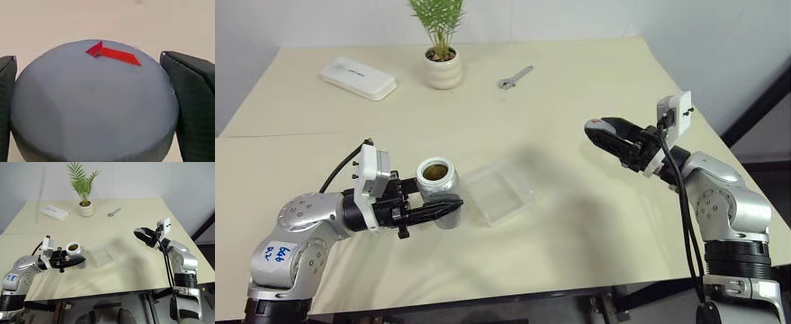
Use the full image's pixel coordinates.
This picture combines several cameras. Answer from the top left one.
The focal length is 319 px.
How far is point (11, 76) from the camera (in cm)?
9.4
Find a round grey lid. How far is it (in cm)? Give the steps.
Pixel: (93, 112)
Endpoints: (10, 114), (177, 114)
Span in pixels = 177 - 10 = 167 px
Physical span ≈ 4.4 cm
Distance from the camera = focal length · physical span / span in pixels = 319 · 4.4 / 167 = 8.4 cm
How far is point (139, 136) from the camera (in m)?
0.075
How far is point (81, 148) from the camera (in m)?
0.073
